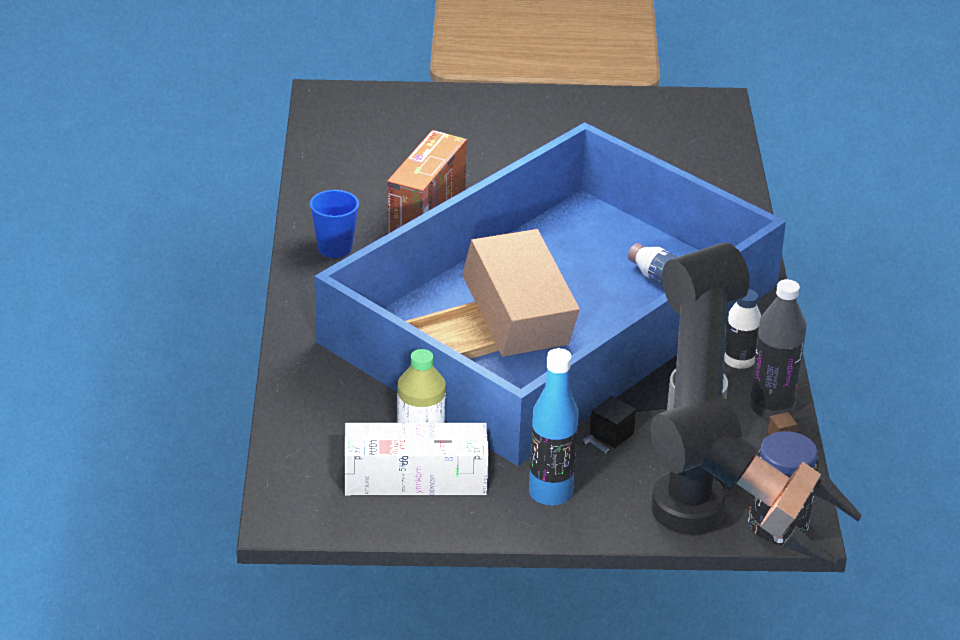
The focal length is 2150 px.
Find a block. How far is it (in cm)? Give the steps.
Position in the image: (612, 422)
Edges: (603, 441), (622, 402)
Size in the image = √((622 - 603)² + (441 - 402)²) = 43 px
True size ≈ 6.0 cm
Depth = focal length · true size / size in the image = 2150 · 6.0 / 43 = 300.0 cm
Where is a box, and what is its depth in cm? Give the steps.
Position in the image: (426, 178)
Edges: (409, 156), (437, 205)
Size in the image = √((437 - 409)² + (205 - 156)²) = 56 px
True size ≈ 9.0 cm
Depth = focal length · true size / size in the image = 2150 · 9.0 / 56 = 345.5 cm
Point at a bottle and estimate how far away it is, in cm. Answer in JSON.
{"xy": [742, 332], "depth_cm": 310.4}
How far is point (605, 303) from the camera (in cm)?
325.9
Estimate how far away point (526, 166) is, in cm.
335.8
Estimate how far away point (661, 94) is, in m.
3.767
